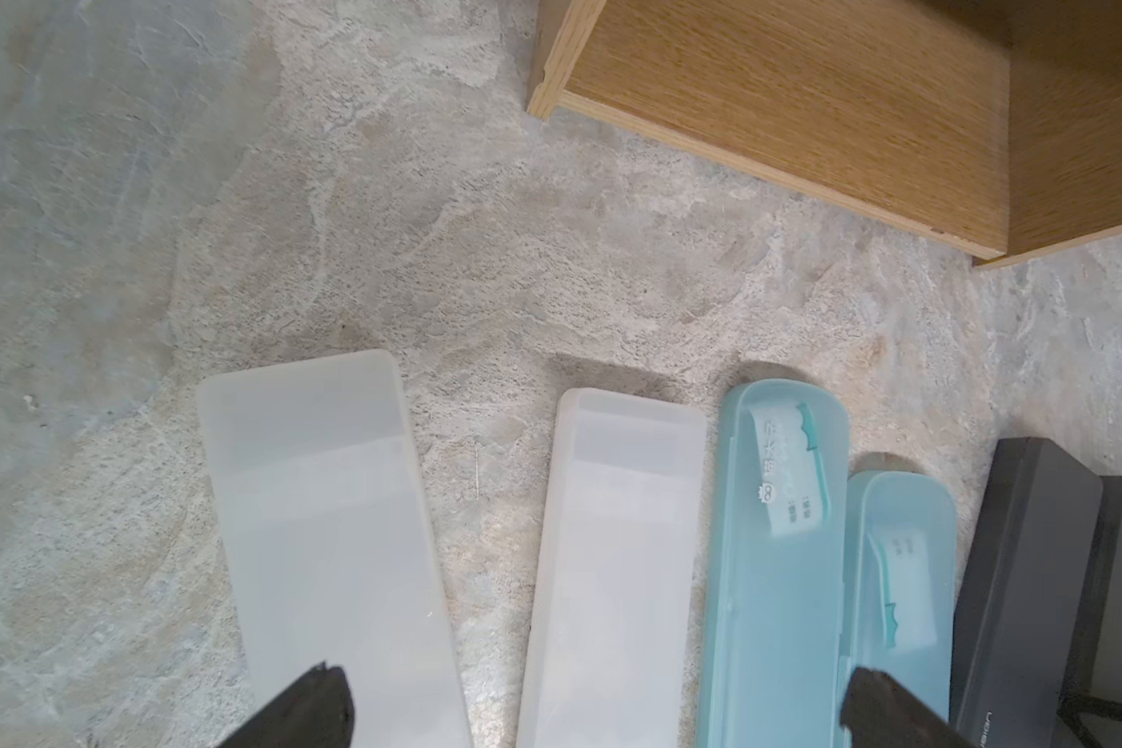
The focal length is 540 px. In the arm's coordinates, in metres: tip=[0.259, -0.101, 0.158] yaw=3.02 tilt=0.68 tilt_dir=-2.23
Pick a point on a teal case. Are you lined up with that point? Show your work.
Teal case: at (772, 686)
Where the gripper would land if lowered straight down: (470, 541)
Error right in the picture ~ 0.147 m
Error up in the picture ~ -0.073 m
Picture right, in the arm's axes = (cos(yaw), sin(yaw)) = (cos(3.02), sin(3.02)) = (-0.993, 0.121)
Picture up, in the arm's axes = (-sin(yaw), cos(yaw)) = (-0.121, -0.993)
Move = error right * picture right + error up * picture up = 0.147 * (-0.993, 0.121) + (-0.073) * (-0.121, -0.993) = (-0.137, 0.090) m
New position = tip + move = (0.259, -0.101) + (-0.137, 0.090) = (0.122, -0.011) m
Length of the move = sqrt((-0.137)**2 + 0.090**2) = 0.164 m
Lined up (within 0.02 m)? 0.164 >= 0.02, so no
